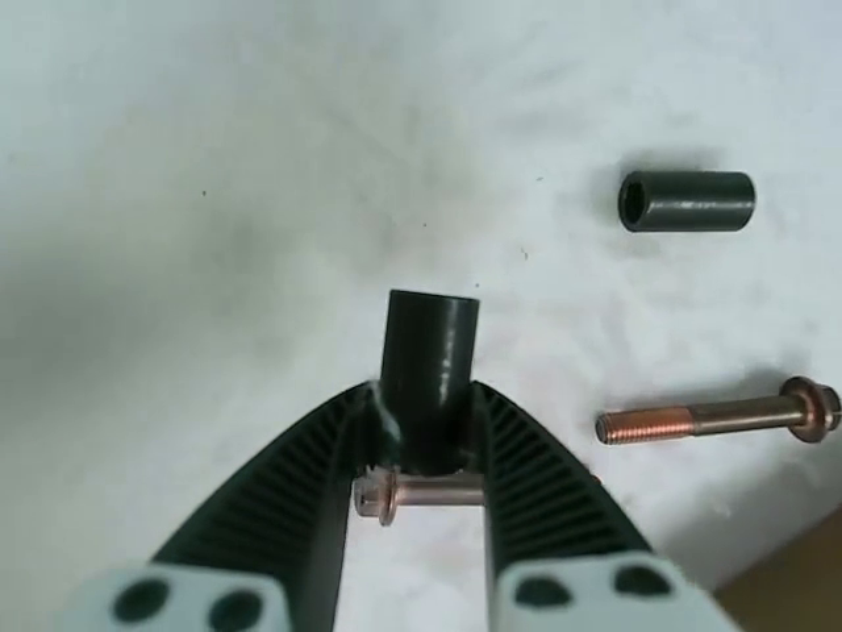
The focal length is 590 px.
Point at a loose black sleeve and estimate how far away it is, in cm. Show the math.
Location: (686, 199)
Edge pixels: (687, 171), (687, 231)
Size in pixels = 231 - 171 = 60 px
True size ≈ 1.6 cm
Depth = focal length × true size / size in pixels = 590 × 1.6 / 60 = 15.7 cm
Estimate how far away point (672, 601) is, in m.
0.073
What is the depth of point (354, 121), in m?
0.166
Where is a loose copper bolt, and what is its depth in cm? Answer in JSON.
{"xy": [717, 418], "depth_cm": 17.5}
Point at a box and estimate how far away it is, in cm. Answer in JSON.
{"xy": [804, 579], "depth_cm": 17.8}
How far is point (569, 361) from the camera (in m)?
0.178
